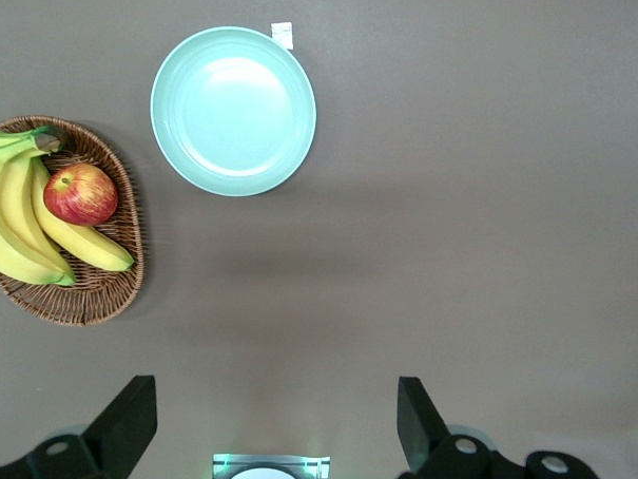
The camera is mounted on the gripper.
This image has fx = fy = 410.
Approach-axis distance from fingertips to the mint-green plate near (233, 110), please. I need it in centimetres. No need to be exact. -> About 36 centimetres.
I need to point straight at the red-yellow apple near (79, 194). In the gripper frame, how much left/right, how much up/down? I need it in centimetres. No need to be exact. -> Left by 25 centimetres, up by 8 centimetres.
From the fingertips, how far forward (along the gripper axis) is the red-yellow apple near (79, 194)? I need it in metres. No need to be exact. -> About 0.31 metres.
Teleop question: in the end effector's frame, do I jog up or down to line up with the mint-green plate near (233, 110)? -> Up.
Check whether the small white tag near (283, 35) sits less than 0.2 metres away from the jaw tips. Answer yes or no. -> No.
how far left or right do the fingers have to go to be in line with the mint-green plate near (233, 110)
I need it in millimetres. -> Left by 78 millimetres.
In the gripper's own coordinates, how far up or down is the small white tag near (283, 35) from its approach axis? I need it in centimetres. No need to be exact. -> Up by 27 centimetres.
